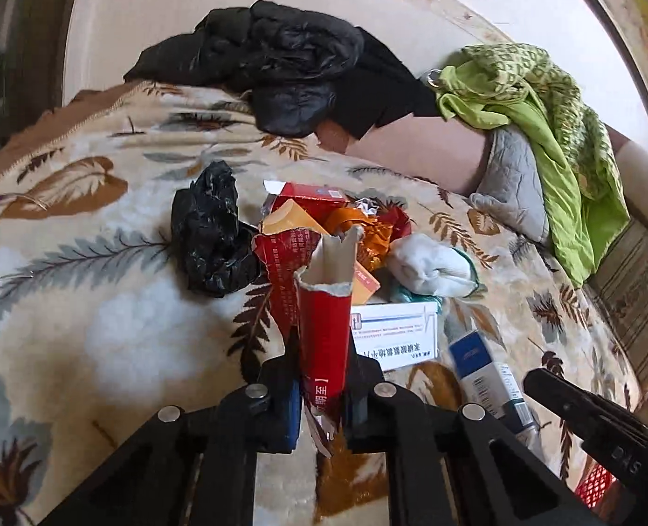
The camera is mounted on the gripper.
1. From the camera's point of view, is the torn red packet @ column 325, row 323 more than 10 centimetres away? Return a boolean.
False
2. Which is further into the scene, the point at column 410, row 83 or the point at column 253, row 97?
The point at column 410, row 83
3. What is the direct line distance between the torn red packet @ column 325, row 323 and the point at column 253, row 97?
56.7 centimetres
